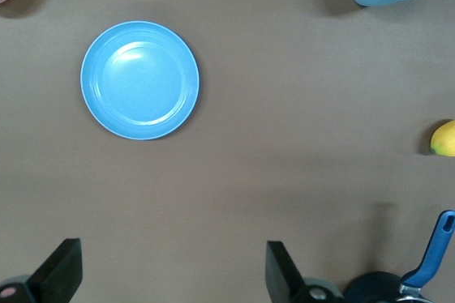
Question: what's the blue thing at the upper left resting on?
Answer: the blue plate is on a grey surface.

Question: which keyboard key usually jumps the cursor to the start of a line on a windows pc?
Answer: the home key

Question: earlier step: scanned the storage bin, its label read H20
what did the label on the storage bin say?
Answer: H20

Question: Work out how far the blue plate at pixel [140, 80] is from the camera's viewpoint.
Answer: 544 mm

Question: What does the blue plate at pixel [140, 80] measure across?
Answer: 203 mm

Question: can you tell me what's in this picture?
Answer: a blue plate lies on a plain grey surface, with a yellow lemon-like item and a blue-handled utensil at the right edge and dark gripper fingers at the bottom.

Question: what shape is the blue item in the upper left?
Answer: round

